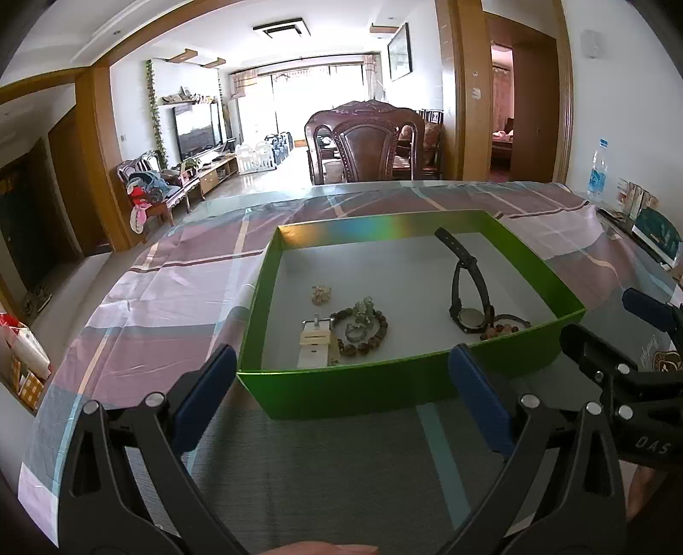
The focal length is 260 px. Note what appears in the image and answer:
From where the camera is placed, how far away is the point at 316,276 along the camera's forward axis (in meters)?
0.342

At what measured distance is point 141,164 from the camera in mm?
2364

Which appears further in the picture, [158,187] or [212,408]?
[158,187]

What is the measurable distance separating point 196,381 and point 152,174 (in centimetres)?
324.6

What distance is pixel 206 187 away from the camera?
3.427 meters

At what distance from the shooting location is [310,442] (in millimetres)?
171

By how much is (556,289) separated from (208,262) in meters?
0.486

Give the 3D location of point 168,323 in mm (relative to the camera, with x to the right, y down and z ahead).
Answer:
(-229, 70, 286)

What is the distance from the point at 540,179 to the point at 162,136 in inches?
195.50

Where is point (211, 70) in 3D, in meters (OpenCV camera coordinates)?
(-2.626, -4.038, 3.639)

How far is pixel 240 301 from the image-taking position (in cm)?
29.2

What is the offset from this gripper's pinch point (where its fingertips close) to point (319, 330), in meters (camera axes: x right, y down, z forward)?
(-0.016, 0.008, 0.058)

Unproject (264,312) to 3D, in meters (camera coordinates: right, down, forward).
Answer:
(-0.069, 0.037, 0.222)

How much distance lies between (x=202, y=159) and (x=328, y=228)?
4.468 metres

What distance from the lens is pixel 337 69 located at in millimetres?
4403

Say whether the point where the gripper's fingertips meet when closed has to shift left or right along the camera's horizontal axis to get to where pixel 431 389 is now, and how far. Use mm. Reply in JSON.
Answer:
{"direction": "right", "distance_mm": 66}

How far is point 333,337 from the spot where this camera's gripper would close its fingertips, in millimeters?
60

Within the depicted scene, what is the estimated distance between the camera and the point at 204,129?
381.8 cm

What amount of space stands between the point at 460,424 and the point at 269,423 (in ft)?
0.510

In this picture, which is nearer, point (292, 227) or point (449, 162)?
point (292, 227)

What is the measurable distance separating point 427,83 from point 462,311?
10.630 ft

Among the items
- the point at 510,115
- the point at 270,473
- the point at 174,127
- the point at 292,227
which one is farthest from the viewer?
the point at 510,115

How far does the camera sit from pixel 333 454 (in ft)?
0.533

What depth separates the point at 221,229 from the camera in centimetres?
51.0

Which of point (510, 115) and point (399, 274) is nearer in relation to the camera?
point (399, 274)

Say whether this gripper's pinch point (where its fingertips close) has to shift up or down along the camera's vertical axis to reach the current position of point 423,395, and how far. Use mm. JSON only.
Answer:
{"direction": "down", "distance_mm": 60}

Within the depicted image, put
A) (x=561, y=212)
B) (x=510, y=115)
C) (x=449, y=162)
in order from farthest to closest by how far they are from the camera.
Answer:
(x=510, y=115), (x=449, y=162), (x=561, y=212)
